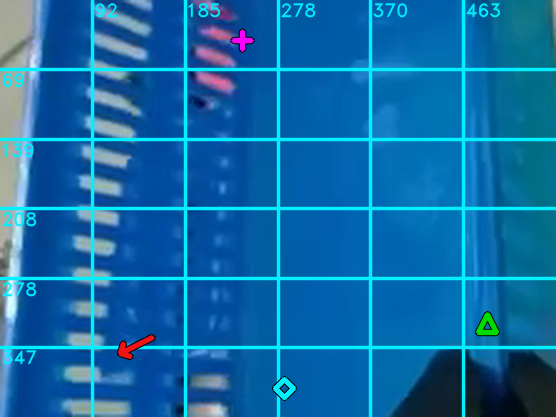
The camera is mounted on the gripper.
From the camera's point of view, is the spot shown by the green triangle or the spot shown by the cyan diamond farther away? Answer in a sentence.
It would be the spot shown by the cyan diamond.
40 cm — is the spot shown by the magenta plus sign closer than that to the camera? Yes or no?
yes
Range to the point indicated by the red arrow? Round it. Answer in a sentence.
That's 19 cm.
